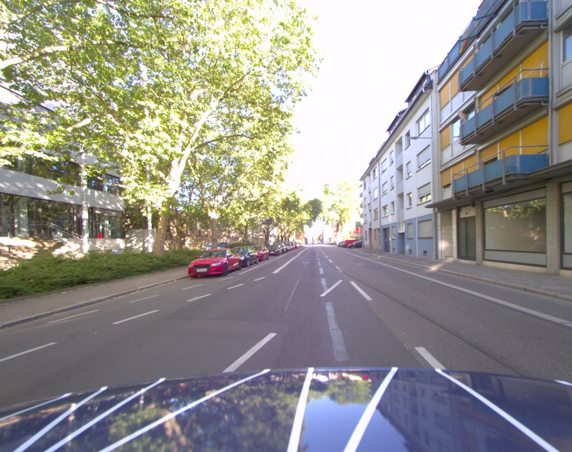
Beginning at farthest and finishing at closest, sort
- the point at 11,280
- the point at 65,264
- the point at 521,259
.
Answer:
the point at 65,264 > the point at 521,259 > the point at 11,280

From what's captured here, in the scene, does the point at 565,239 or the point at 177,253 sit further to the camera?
the point at 177,253

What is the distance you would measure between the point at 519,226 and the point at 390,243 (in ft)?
56.9

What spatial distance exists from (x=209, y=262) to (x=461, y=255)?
14312mm

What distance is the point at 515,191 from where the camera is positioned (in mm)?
9754

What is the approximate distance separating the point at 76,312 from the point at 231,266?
7002mm

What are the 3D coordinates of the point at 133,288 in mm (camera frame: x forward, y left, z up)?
(10489, 6036, -2554)

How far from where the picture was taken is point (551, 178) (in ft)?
25.2

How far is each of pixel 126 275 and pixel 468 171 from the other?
16560mm

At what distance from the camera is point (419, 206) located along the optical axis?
19339mm

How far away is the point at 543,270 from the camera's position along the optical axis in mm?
8388

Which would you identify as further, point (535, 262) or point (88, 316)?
point (535, 262)

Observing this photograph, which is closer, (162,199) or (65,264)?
(65,264)

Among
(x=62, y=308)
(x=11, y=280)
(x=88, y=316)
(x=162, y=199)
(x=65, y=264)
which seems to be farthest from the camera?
(x=162, y=199)

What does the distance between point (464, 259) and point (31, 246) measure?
2550cm

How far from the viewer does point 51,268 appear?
33.5 ft

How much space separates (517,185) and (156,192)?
16.5 meters

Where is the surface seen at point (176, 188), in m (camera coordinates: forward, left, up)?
(16.06, 6.52, 2.19)

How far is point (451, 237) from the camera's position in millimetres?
15678

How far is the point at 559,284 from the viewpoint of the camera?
23.0ft

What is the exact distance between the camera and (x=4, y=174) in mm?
19733

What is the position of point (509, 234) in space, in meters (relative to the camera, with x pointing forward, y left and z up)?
(11.59, -11.54, -0.43)

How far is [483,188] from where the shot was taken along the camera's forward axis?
9754mm
